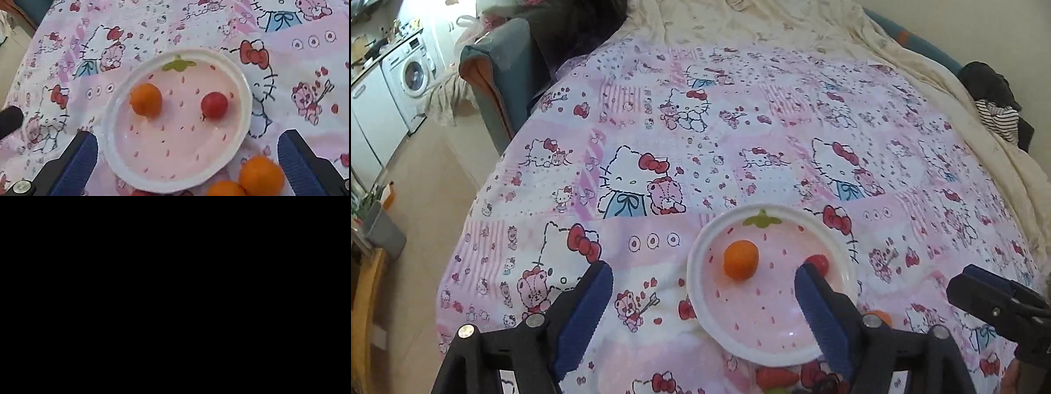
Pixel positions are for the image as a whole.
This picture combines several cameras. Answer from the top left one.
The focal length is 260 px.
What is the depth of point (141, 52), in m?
0.408
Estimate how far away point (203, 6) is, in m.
0.429
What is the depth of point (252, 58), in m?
0.322
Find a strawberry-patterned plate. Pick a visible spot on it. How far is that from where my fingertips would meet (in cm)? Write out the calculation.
Where the fingertips would meet: pixel (189, 135), depth ≈ 12.9 cm
Strawberry-patterned plate: pixel (155, 162), depth ≈ 29.8 cm
Ahead = object depth − fingertip depth = 29.8 − 12.9 = 16.9 cm
Right of the fingertips ≈ -4.0 cm
Down from the fingertips ≈ 8.3 cm
Distance = √(ahead² + right² + down²) = √(16.9² + (-4.0)² + 8.3²) = 19.2 cm
